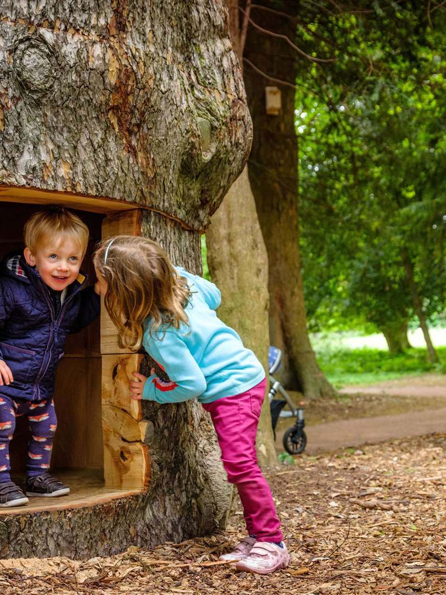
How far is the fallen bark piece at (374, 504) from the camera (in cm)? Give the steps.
Edges: (350, 502), (394, 505)
Physical size ≈ 29.0 cm
Size in pixels = √((394 − 350)² + (505 − 502)²) = 44 px
Focal length ≈ 740 px
Depth = focal length × physical size ÷ size in pixels = 740 × 29.0 ÷ 44 = 487.7 cm
